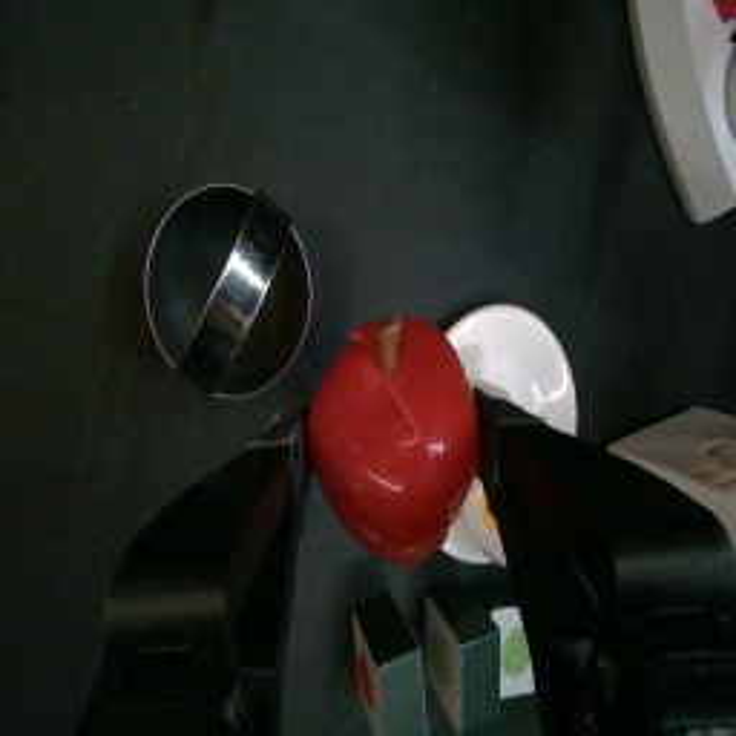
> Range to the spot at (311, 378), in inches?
Roughly 9.6 in.
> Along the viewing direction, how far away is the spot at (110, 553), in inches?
Roughly 8.6 in.
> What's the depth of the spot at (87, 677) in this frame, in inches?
Roughly 8.6 in.
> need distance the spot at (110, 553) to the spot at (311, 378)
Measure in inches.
Roughly 4.6 in.
